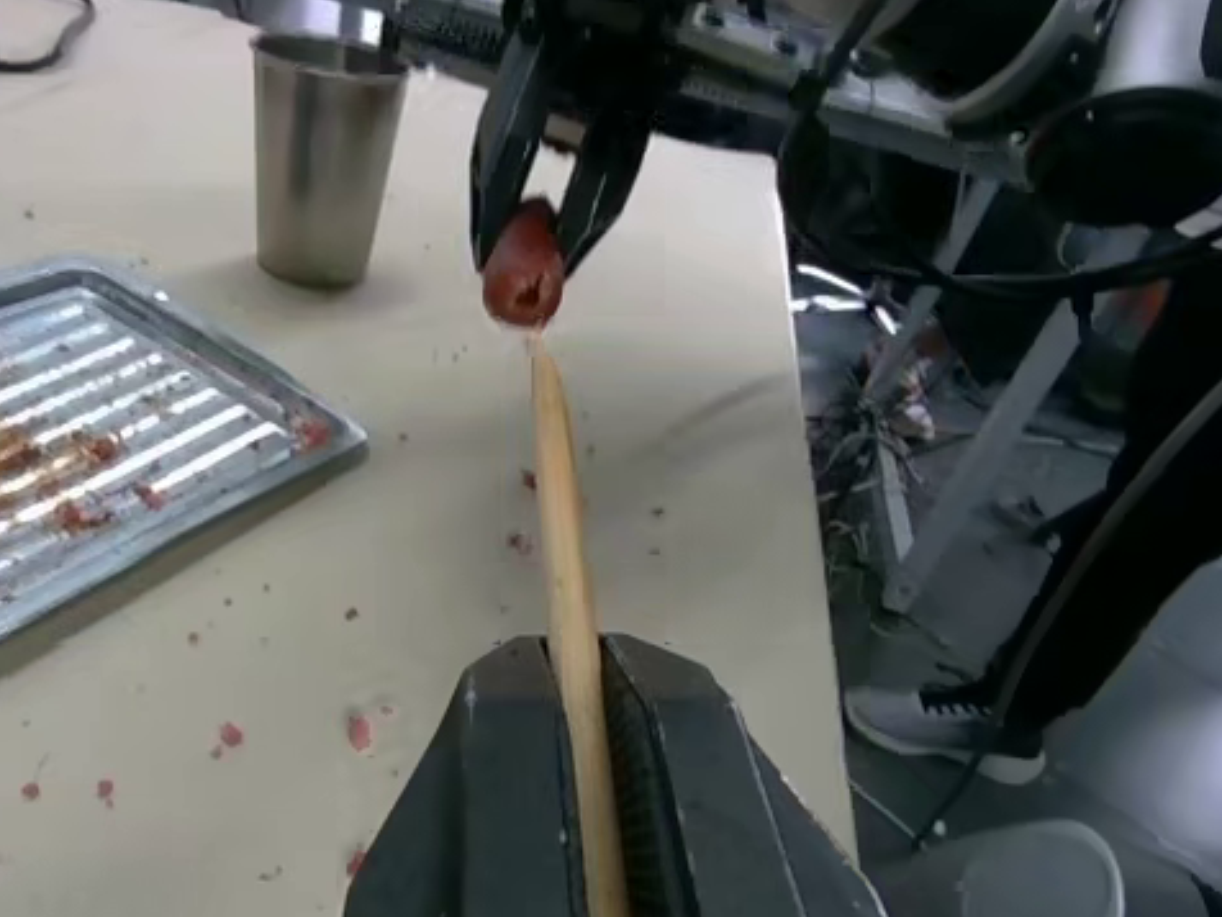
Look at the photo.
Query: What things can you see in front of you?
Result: A metal cup, a ridged tray, a wooden stick, a reddish sausage-like piece, gripper jaws, a table and a person's leg.
Query: Distance of the small round silvery-grey cup at pixel (322, 157) relative to the skewer at pixel (563, 566)? Answer in inches.
Result: 13.6 in.
Query: What is the longest dimension of the small round silvery-grey cup at pixel (322, 157)? Answer in inches.
Result: 3.9 in.
Query: Does the small round silvery-grey cup at pixel (322, 157) have a width larger than 1 in?
Result: Yes.
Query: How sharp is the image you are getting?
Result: Somewhat soft and slightly blurry.
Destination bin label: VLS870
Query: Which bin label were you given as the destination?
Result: The destination bin label is VLS870.
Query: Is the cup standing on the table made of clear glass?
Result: No, the cup on the table is shiny silver metal, not clear glass.
